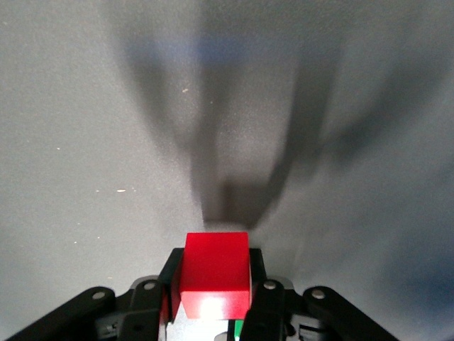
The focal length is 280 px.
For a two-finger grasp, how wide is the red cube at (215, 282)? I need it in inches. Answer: 1.3
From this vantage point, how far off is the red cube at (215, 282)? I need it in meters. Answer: 0.131
